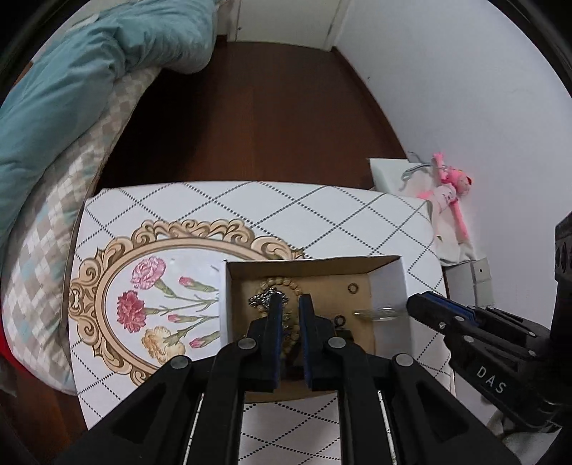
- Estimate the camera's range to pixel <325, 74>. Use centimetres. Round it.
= 119
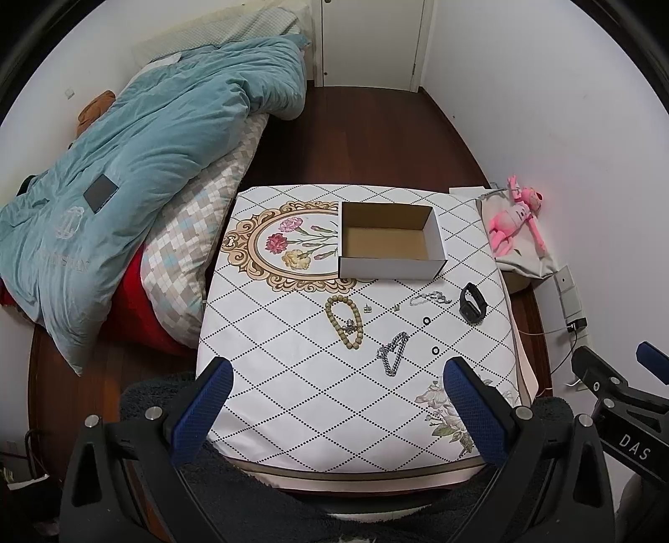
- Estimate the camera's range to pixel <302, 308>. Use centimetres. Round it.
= 43
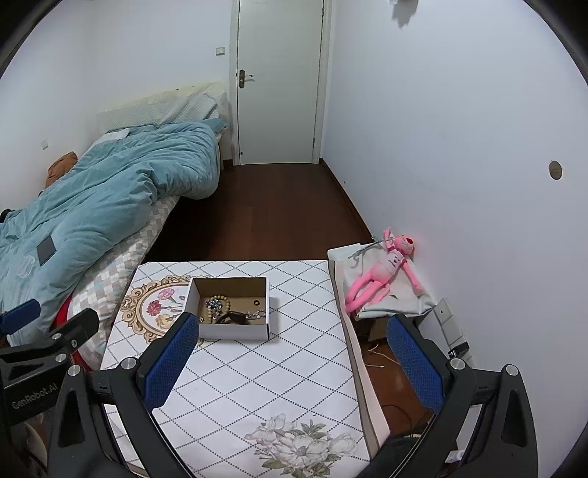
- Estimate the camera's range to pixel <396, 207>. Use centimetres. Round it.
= 101
